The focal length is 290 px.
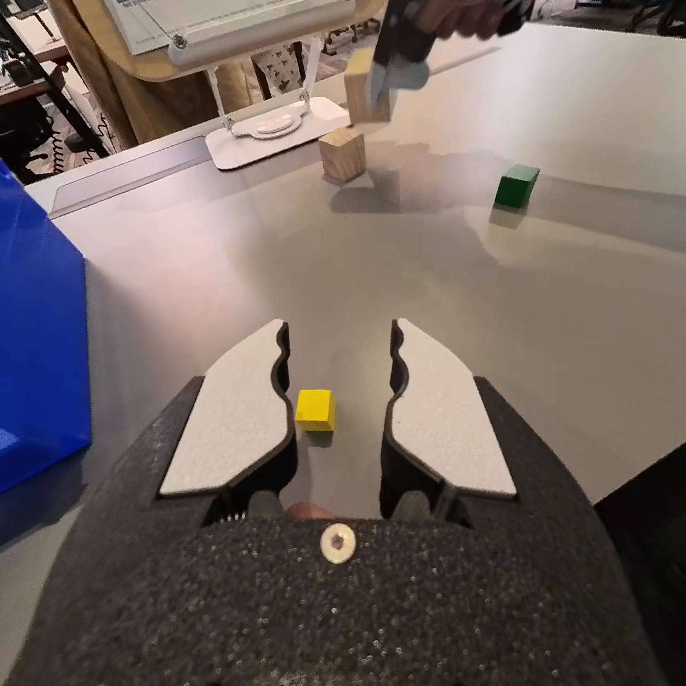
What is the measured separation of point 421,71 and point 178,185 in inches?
13.58

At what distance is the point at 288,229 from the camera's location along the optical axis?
315 millimetres

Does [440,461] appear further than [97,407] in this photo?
No

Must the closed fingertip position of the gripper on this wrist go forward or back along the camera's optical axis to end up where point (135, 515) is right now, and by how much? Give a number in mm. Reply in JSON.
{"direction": "back", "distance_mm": 87}

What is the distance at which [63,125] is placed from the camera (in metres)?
2.24

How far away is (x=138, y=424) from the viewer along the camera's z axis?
20.8 centimetres

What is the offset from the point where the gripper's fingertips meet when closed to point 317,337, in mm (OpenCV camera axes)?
(-19, 5, 84)

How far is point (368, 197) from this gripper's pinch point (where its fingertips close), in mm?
242

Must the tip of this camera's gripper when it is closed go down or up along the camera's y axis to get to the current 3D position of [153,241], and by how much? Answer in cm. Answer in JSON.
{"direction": "up", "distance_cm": 11.1}

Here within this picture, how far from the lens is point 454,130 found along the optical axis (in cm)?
38.2

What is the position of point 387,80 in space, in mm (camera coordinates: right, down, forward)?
(46, -269, 295)

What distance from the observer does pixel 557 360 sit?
187mm

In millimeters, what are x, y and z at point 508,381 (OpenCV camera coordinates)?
(106, 24, 184)

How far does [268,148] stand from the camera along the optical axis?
17.03 inches

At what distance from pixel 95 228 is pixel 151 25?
235mm

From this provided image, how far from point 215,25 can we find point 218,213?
0.580 ft

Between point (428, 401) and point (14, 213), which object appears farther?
point (14, 213)

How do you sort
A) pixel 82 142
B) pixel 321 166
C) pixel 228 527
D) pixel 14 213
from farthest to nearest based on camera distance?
pixel 82 142 > pixel 321 166 > pixel 14 213 > pixel 228 527

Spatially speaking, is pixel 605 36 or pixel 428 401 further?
pixel 605 36

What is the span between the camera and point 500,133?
1.180ft

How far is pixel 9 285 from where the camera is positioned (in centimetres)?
19.7

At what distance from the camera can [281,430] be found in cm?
7.4

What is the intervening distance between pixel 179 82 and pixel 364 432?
177.5 cm

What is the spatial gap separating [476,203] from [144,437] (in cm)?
32.9

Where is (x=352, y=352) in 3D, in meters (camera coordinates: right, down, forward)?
(0.007, 0.007, 0.214)

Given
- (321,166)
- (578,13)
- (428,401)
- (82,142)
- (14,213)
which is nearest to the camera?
(428,401)

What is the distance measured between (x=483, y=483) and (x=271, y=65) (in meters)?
2.61
